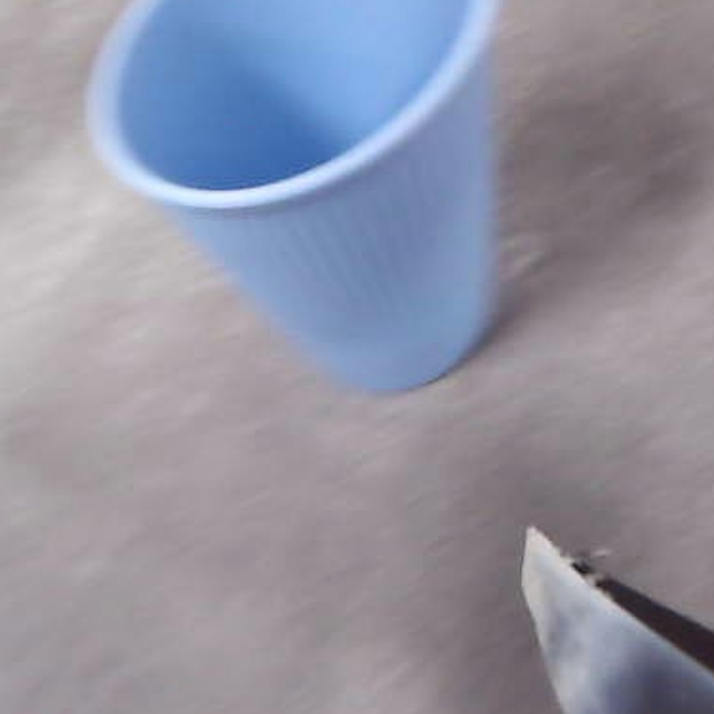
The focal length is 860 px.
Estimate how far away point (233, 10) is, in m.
0.200
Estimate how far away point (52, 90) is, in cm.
36.7
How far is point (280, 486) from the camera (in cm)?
24.7
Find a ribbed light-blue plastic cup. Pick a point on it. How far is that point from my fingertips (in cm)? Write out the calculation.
Where the fingertips would meet: at (239, 566), depth ≈ 13.4 cm
Ribbed light-blue plastic cup: at (290, 94), depth ≈ 21.9 cm
Forward = object depth - fingertip depth = 21.9 - 13.4 = 8.5 cm
Right of the fingertips ≈ 1.3 cm
Down from the fingertips ≈ -10.4 cm
Straight-line distance = √(forward² + right² + down²) = √(8.5² + 1.3² + (-10.4)²) = 13.5 cm
